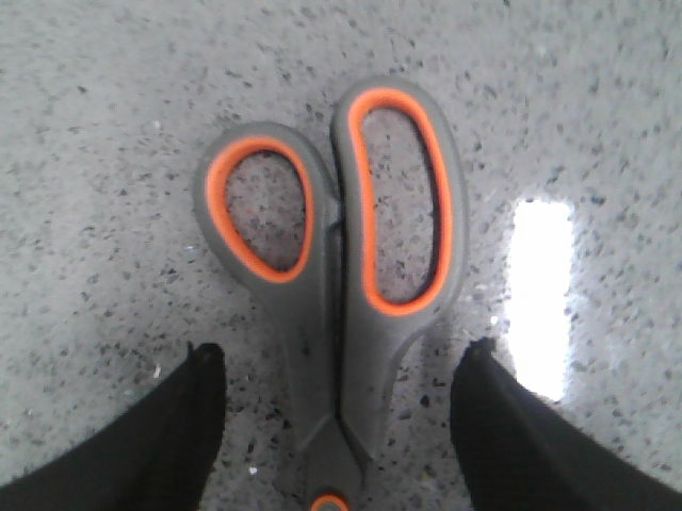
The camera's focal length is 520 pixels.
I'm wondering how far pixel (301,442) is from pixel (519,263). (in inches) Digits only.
3.0
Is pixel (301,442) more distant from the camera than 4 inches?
Yes
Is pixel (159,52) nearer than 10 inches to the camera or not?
Yes
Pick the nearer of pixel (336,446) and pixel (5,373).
pixel (336,446)
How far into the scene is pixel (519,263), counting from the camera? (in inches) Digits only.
5.8
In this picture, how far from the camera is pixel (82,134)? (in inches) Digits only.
6.6
